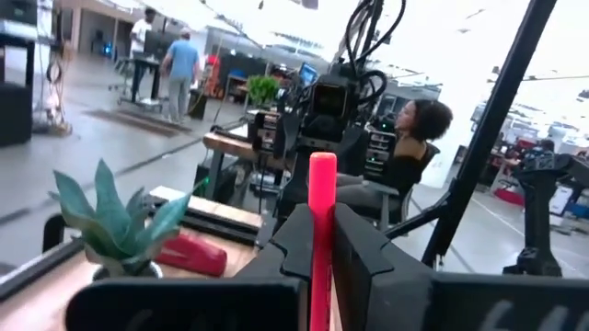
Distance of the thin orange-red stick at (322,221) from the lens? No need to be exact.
about 0.1 m
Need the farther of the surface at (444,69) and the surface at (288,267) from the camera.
the surface at (444,69)
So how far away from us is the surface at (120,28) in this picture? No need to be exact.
about 5.2 m
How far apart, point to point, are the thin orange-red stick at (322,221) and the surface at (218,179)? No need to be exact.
about 1.9 m
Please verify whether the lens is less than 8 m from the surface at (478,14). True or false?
true
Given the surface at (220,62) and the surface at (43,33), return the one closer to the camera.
the surface at (43,33)
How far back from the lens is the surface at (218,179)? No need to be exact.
about 1.9 m
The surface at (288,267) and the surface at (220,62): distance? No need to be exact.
about 5.6 m
